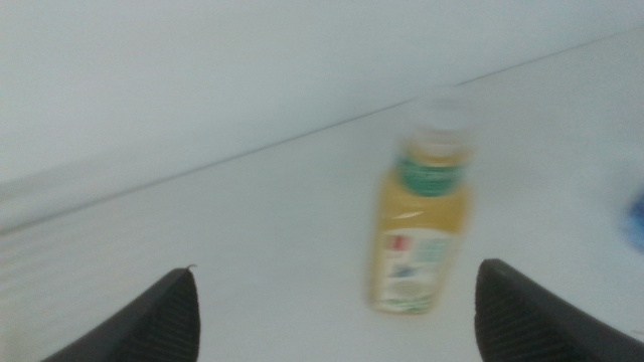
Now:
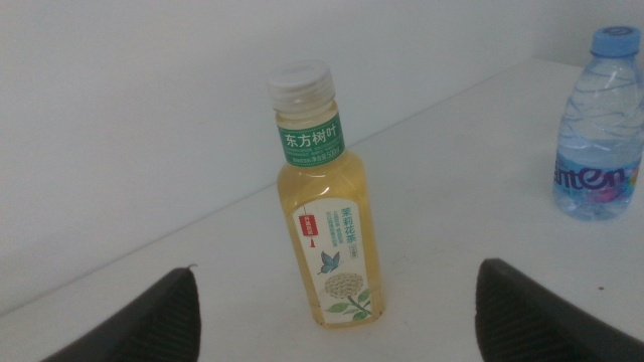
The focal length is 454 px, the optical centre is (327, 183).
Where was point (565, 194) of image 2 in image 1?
[639, 230]
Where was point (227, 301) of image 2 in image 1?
[284, 250]
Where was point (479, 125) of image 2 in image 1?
[566, 105]
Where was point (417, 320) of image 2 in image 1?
[463, 322]
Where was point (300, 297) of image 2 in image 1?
[354, 265]
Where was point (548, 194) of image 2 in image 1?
[619, 215]
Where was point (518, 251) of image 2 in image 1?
[574, 274]
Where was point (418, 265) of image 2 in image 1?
[473, 263]
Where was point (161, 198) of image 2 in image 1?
[227, 120]
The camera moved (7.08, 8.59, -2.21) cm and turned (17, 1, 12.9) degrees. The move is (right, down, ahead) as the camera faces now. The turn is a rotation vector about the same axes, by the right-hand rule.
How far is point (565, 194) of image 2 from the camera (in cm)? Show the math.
In image 1: (639, 230)
Lens distortion: small
With the camera's turn undone = (639, 230) rotated by (-17, -1, -12.9) degrees = (662, 296)
Disparity in y = 296 - 194 = 102 px
Pixels from centre = 296 - 183 = 113 px
Depth = (focal length * move down - pixels from centre * move ahead) / disparity = (454 * 8.59 - 113 * (-2.21)) / 102 = (3899.86 - (-249.73)) / 102 = 4149.59 / 102 = 40.7 cm
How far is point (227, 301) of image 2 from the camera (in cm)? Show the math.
In image 1: (284, 250)
Lens distortion: small
With the camera's turn undone = (284, 250) rotated by (-17, -1, -12.9) degrees = (305, 408)
Disparity in y = 408 - 301 = 107 px
Pixels from centre = 408 - 183 = 225 px
Depth = (focal length * move down - pixels from centre * move ahead) / disparity = (454 * 8.59 - 225 * (-2.21)) / 107 = (3899.86 - (-497.25)) / 107 = 4397.11 / 107 = 41.1 cm
